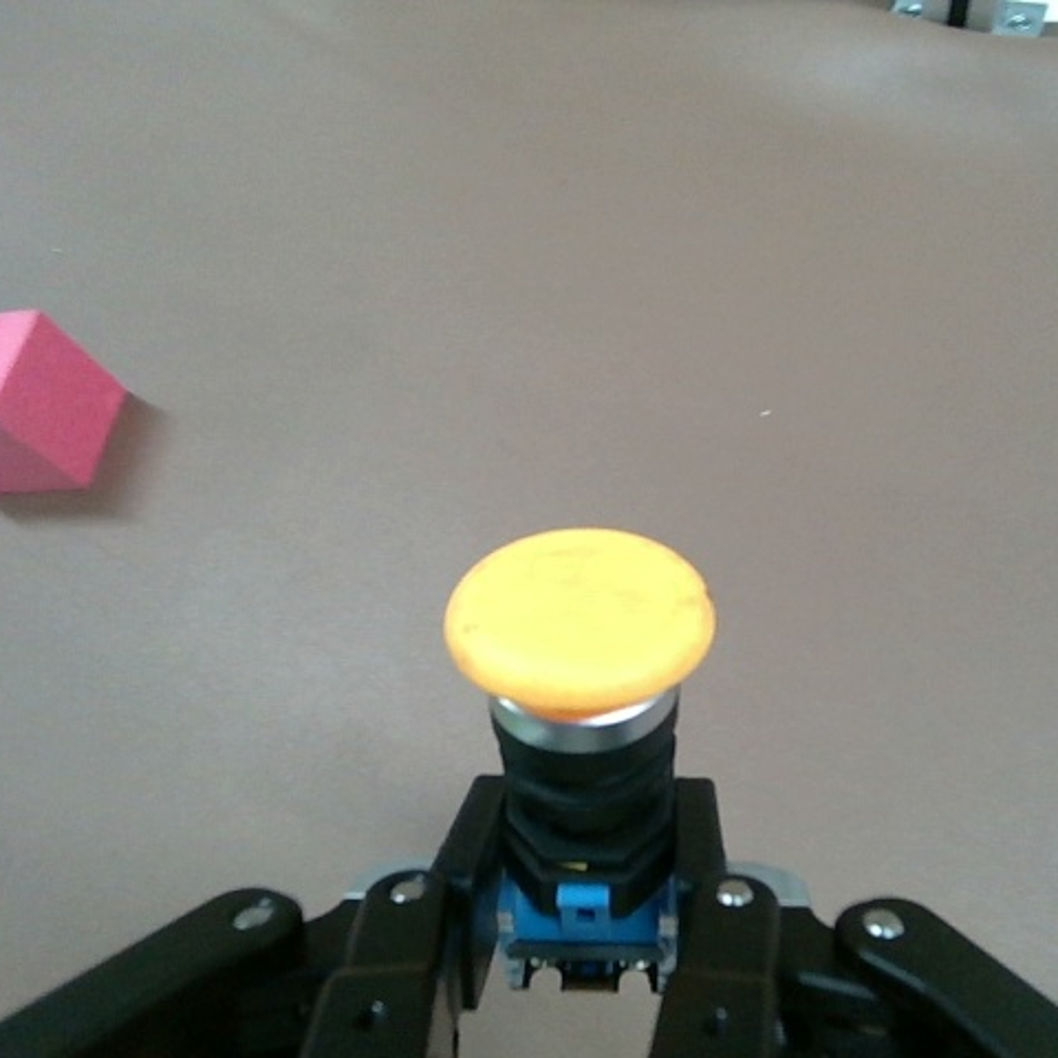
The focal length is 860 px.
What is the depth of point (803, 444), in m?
0.352
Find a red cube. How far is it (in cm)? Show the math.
Position in the image: (20, 400)
Endpoints: (31, 311), (31, 492)
Span in pixels = 492 - 311 = 181 px
Physical span ≈ 8.3 cm
Depth = focal length × physical span / span in pixels = 860 × 8.3 / 181 = 39.4 cm
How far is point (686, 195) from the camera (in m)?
0.431
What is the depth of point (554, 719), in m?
0.117
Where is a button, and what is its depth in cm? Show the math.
Position in the image: (583, 662)
Endpoints: (456, 661), (703, 582)
Span in pixels = √((703 - 456)² + (661 - 582)²) = 259 px
Physical span ≈ 3.7 cm
Depth = focal length × physical span / span in pixels = 860 × 3.7 / 259 = 12.3 cm
